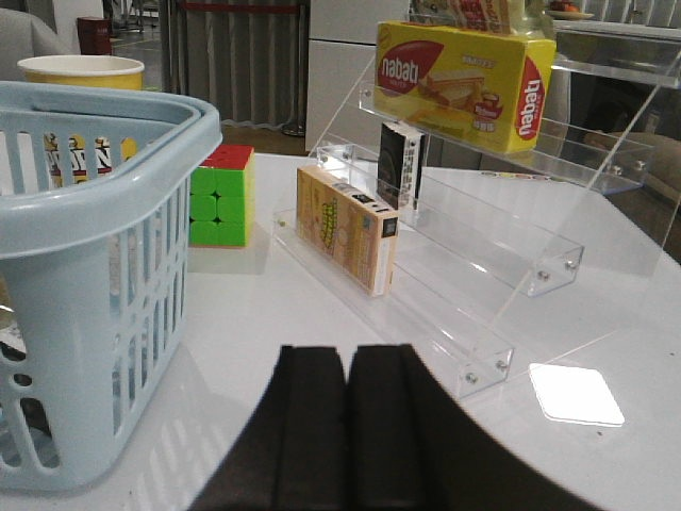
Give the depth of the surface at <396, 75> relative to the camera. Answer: The surface at <396, 75> appears at a camera distance of 53.6cm.
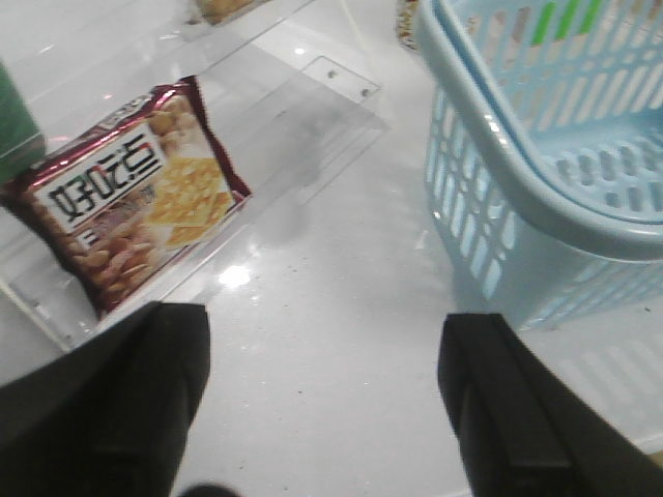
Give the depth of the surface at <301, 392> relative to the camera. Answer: The surface at <301, 392> appears at a camera distance of 35.6cm.
